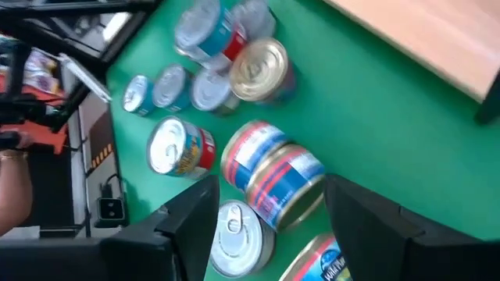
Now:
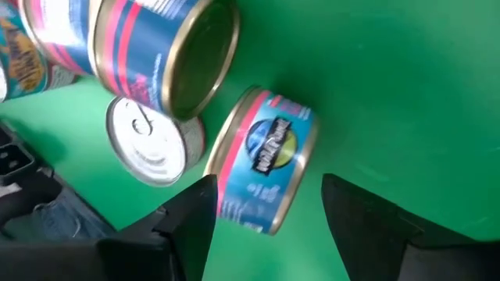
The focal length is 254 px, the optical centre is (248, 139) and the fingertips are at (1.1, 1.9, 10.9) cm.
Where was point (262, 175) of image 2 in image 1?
out of view
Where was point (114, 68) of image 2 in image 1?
[260, 191]
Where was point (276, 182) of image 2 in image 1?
out of view
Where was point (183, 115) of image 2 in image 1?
[280, 230]
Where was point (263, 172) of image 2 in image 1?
[328, 280]
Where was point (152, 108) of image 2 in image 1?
[267, 217]
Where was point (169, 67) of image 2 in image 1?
[291, 202]
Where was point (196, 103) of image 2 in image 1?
[287, 225]
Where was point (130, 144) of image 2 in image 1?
[219, 236]
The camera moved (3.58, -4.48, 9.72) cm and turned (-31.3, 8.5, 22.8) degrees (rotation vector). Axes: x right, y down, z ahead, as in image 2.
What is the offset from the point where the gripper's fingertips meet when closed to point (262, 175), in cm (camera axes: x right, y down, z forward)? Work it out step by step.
Same point in image 1: out of view, so can't triangulate
Depth ≈ 12.0 cm
Right of the camera = (x - centre x) * depth / focal length = (262 - 248) * 12.0 / 254 = 0.7 cm
Down from the camera = (y - centre y) * depth / focal length = (175 - 139) * 12.0 / 254 = 1.7 cm
Offset = (right, down, depth) - fingertips = (0.7, 1.7, 12.0) - (1.1, 1.9, 10.9) = (-0.4, -0.2, 1.1) cm
Between the fingers? maybe
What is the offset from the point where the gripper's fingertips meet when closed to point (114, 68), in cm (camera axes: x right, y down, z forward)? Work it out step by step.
Same point in image 1: (260, 191)
Lens distortion: small
Corrected for the turn = (260, 191) rotated by (31.3, -8.5, -22.8) degrees = (213, 50)
Disparity in x = 213 - 114 = 99 px
Pixels from centre = 213 - 248 = -35 px
Depth = (focal length * move right - pixels from centre * move ahead) / disparity = (254 * 3.58 - (-35) * 9.72) / 99 = (909.32 - (-340.2)) / 99 = 1249.52 / 99 = 12.6 cm
Right of the camera = (x - centre x) * depth / focal length = (114 - 248) * 12.6 / 254 = -6.6 cm
Down from the camera = (y - centre y) * depth / focal length = (68 - 139) * 12.6 / 254 = -3.5 cm
Offset = (right, down, depth) - fingertips = (-6.6, -3.5, 12.6) - (1.1, 1.9, 10.9) = (-7.7, -5.4, 1.7) cm
Between the fingers? no
